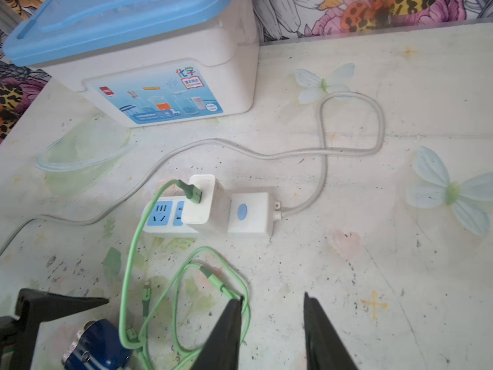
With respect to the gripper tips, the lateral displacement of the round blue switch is four centimetres to the left.
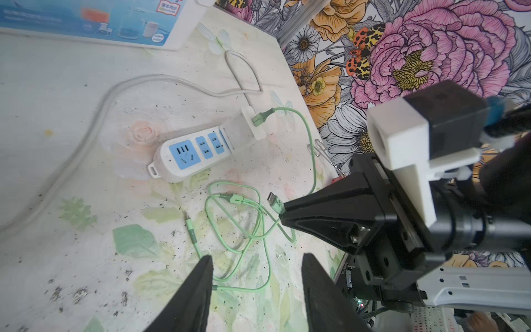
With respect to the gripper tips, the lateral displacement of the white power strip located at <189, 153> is ten centimetres to the left.
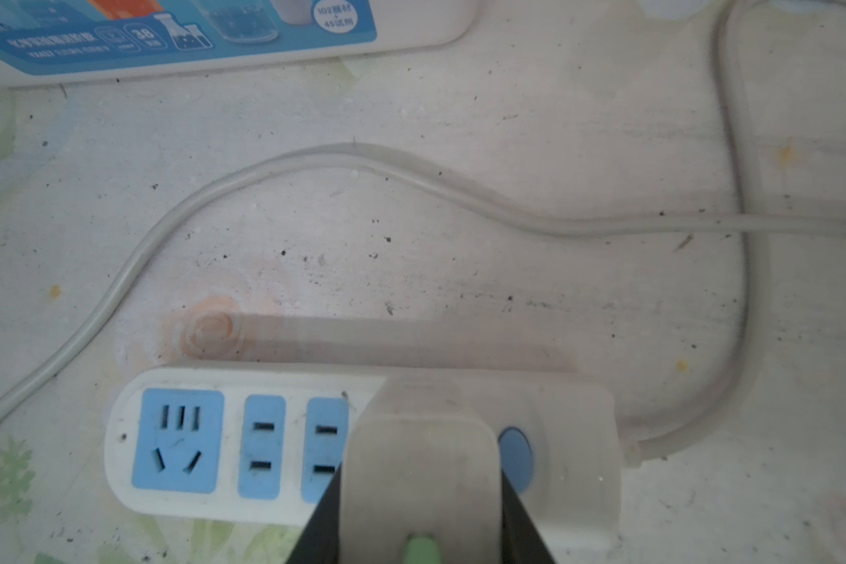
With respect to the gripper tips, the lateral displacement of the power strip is seven centimetres to the left.
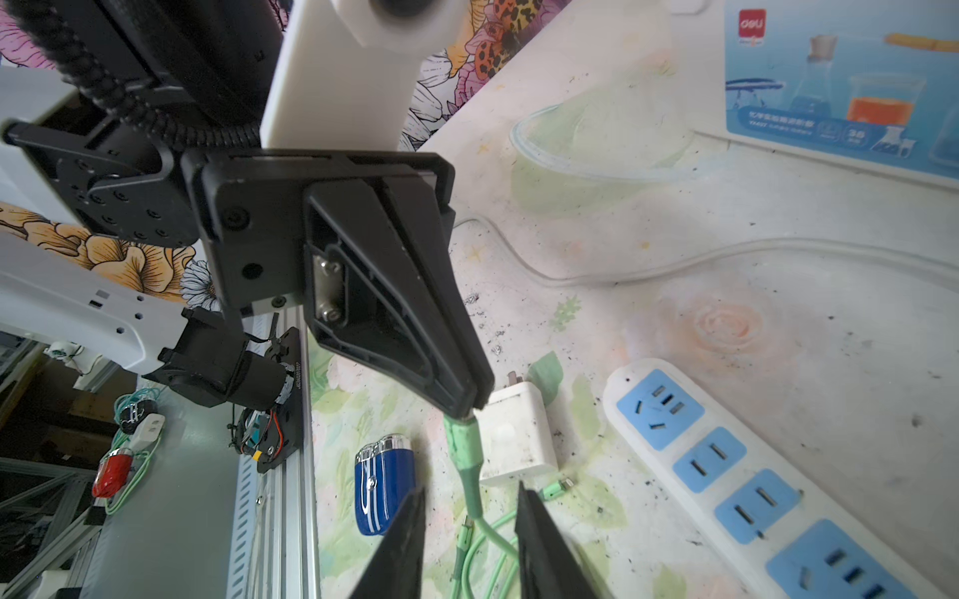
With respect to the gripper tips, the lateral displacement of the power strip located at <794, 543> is fourteen centimetres to the right.
